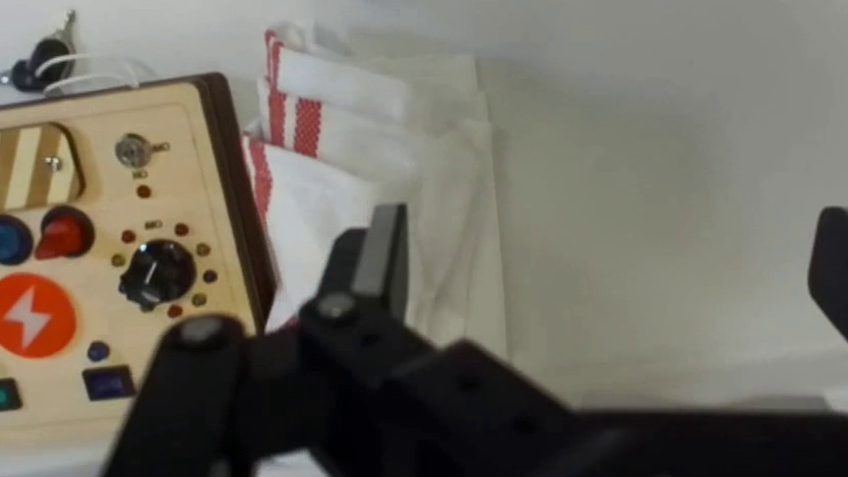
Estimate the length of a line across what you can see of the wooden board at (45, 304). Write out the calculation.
Actual span ≈ 15.1 cm
Edge pixels: (14, 106), (67, 439)
Span in pixels = √((67 − 14)² + (439 − 106)²) = 337 px
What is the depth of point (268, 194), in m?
0.263
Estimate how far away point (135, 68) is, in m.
0.321
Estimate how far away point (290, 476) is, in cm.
35.3
